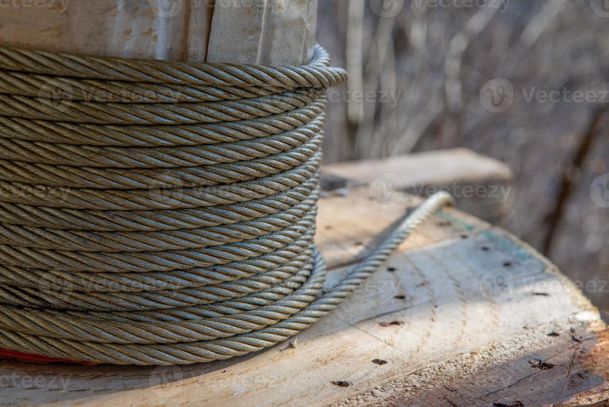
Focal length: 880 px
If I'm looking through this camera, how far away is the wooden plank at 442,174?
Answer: Approx. 641 mm.
